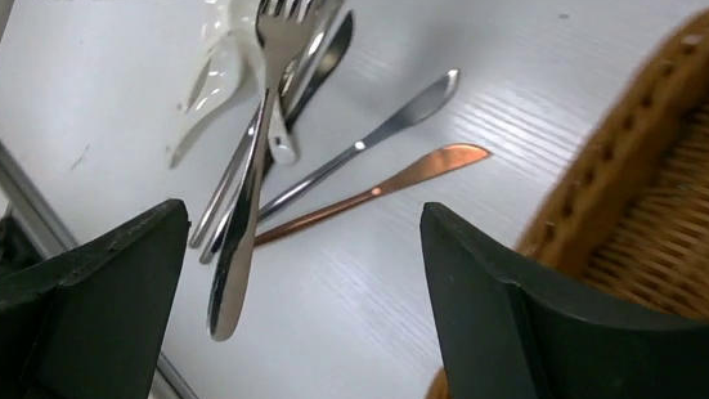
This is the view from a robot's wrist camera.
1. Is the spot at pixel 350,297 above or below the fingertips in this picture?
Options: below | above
below
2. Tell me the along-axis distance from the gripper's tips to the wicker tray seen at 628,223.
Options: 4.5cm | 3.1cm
4.5cm
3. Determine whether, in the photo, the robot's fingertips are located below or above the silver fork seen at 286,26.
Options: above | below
below
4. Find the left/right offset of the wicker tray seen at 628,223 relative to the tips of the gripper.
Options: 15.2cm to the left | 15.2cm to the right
15.2cm to the right
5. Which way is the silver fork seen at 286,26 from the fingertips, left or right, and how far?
1.2cm to the left.
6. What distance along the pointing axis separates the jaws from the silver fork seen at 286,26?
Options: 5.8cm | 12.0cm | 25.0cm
12.0cm
